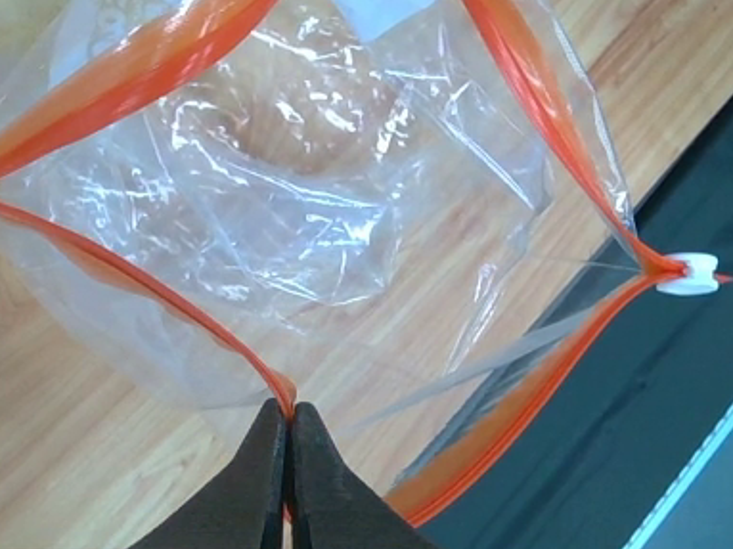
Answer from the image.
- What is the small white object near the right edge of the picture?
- It is a plastic slider attached to the orange zip of the clear bag.
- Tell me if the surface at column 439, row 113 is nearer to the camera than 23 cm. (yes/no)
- no
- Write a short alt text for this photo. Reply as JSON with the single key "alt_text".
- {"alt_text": "Dark gripper jaws pinching the orange edge of an open clear plastic bag over a wood-grain surface"}
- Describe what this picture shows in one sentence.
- A dark gripper holds the orange-edged opening of a clear plastic zip bag, with a clear plastic-wrapped item in it, above a light wood-grain surface.
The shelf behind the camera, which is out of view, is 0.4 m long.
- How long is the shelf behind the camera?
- 0.4 m long
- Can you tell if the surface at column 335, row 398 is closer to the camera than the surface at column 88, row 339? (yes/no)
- no
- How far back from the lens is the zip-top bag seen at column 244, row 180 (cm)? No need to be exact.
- 28 cm
